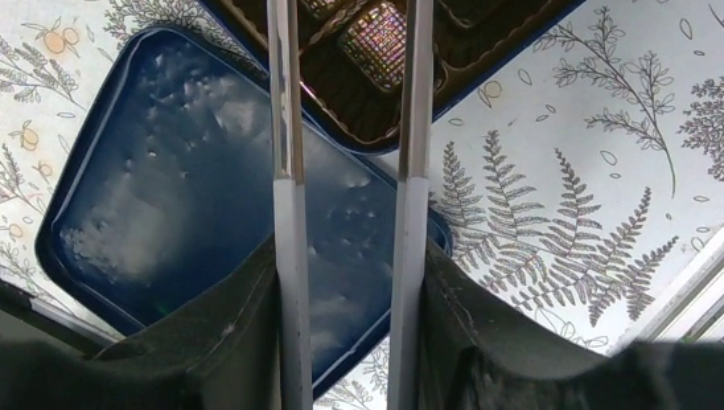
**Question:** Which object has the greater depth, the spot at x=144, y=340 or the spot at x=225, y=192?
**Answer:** spot at x=225, y=192

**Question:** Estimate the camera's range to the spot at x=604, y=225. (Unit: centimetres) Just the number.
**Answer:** 26.3

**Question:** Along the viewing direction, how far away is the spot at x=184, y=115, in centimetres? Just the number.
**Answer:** 27.8

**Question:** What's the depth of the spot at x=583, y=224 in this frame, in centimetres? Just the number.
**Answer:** 26.5

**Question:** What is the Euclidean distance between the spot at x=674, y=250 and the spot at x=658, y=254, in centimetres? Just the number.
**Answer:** 0.7

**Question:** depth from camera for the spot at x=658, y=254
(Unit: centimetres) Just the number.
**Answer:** 26.5

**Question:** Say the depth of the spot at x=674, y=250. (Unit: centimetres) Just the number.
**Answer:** 26.2

